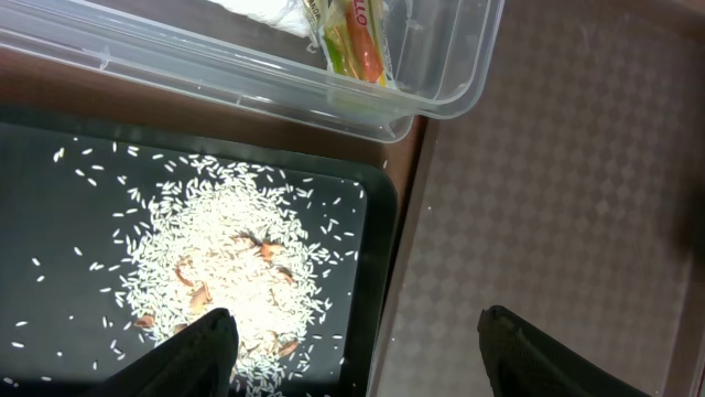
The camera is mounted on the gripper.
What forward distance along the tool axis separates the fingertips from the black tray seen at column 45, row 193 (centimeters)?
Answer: 12.7 centimeters
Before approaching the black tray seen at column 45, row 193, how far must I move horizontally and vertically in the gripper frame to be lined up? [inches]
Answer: left 7.5 inches, then down 0.8 inches
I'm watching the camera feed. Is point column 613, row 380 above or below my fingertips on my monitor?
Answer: below
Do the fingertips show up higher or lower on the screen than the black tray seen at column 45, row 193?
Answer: lower
